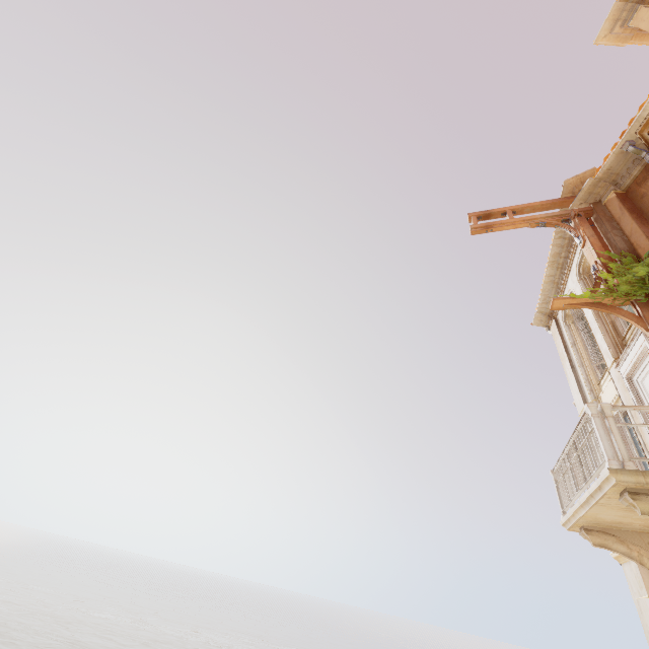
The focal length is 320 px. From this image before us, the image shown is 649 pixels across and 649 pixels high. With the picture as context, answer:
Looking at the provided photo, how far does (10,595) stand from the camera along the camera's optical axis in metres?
63.9

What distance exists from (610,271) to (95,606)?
108510mm

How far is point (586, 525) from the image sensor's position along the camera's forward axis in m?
6.68

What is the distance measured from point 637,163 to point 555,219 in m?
1.95

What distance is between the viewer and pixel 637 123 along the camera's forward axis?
302 inches

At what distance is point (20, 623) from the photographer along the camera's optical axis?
158 ft

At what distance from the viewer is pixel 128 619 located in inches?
2689

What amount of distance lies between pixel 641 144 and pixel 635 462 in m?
8.06

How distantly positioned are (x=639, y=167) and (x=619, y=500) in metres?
7.84

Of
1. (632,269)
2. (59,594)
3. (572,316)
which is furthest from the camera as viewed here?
(59,594)

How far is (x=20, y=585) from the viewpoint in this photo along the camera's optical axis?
251ft

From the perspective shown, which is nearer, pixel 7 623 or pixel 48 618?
pixel 7 623

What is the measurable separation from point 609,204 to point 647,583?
9161mm

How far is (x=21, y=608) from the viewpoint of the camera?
5622 cm

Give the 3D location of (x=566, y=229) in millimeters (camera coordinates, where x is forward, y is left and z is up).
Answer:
(8969, -6685, 2621)

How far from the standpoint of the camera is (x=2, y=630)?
43.3m

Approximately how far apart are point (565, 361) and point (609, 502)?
7.68m

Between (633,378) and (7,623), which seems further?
(7,623)

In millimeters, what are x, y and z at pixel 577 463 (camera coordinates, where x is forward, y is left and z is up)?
(6383, -4977, -2743)

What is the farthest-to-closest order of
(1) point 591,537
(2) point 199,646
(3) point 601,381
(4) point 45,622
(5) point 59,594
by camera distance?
(5) point 59,594
(2) point 199,646
(4) point 45,622
(3) point 601,381
(1) point 591,537

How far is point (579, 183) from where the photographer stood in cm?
945

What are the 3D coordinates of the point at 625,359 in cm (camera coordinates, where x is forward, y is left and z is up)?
(800, -741, -86)
